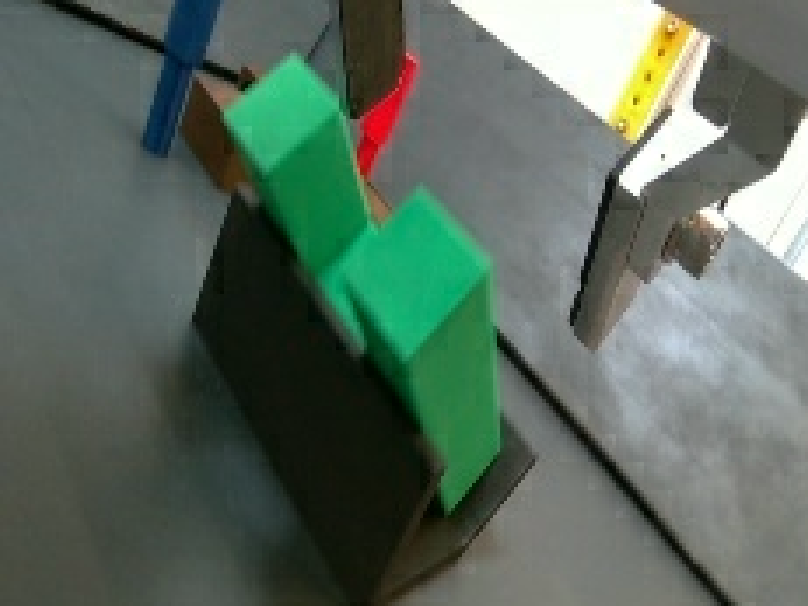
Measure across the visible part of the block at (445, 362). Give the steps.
Real size ≈ 9.8 cm
Opposite edges: (399, 207), (479, 475)
Size in the image = √((479 − 399)² + (475 − 207)²) = 280 px
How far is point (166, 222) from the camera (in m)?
0.266
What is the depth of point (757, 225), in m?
0.514
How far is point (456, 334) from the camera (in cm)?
14.8
